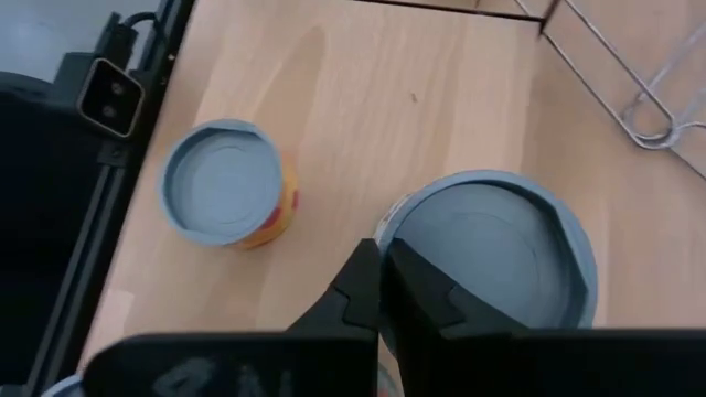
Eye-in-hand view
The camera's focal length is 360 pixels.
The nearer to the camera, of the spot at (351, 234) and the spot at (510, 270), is the spot at (510, 270).
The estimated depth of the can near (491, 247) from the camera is 4.3 inches.
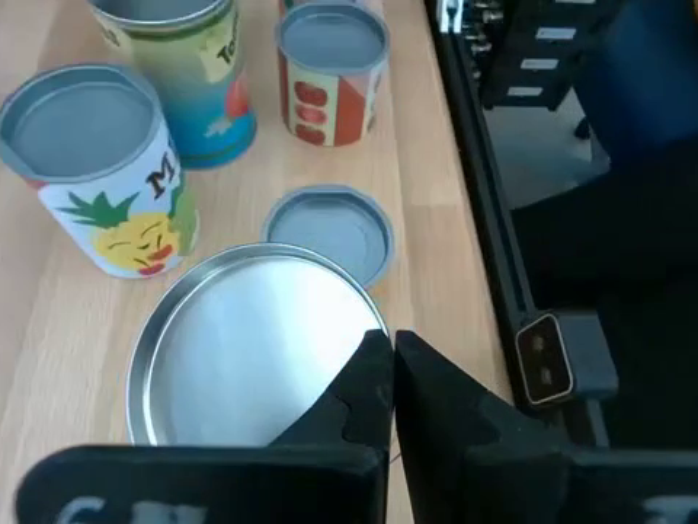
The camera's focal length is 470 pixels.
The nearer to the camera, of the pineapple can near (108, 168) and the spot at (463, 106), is the pineapple can near (108, 168).
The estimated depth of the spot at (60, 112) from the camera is 7.7 inches.
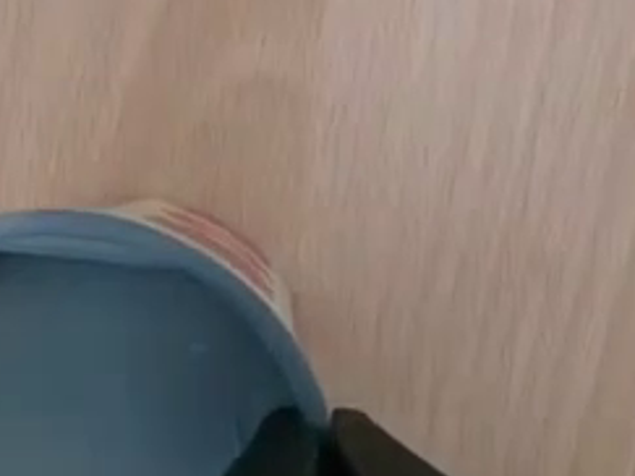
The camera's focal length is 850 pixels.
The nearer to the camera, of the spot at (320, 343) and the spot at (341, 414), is the spot at (341, 414).
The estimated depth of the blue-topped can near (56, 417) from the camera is 4.3 inches.
